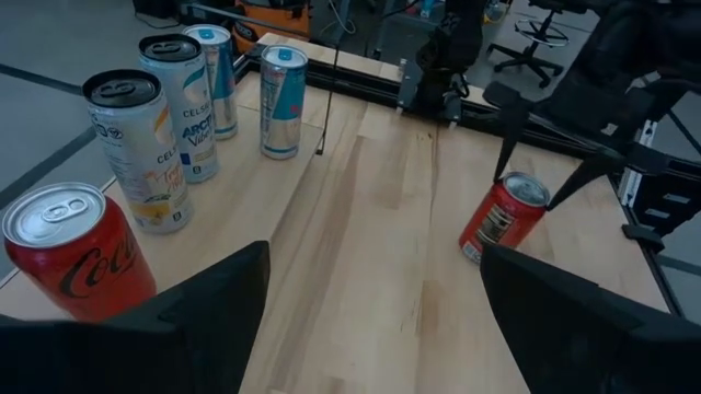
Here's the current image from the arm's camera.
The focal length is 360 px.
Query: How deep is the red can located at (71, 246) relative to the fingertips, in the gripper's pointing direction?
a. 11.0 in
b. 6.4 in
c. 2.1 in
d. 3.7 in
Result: d
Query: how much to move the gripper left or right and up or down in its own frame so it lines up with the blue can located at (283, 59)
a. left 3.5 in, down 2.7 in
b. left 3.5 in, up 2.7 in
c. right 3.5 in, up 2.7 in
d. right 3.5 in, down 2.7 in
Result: b
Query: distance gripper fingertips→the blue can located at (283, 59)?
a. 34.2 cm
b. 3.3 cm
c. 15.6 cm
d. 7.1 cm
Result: a
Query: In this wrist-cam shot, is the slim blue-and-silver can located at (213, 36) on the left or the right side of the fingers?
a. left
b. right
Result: a
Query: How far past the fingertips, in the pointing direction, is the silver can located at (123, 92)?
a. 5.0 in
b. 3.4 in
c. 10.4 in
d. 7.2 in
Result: d
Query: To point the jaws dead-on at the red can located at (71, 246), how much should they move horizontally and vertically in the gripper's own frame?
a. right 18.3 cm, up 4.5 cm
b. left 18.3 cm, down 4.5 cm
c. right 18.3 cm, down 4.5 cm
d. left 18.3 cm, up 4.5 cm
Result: b
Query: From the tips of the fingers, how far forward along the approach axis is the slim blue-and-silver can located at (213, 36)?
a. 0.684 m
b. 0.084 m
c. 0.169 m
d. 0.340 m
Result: d
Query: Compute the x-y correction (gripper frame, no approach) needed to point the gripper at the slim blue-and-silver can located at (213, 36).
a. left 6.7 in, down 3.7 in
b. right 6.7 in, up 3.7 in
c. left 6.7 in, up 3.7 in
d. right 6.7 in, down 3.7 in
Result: c
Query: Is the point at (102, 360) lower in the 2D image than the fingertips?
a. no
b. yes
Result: b
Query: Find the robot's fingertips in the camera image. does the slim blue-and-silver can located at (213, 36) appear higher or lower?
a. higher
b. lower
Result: a
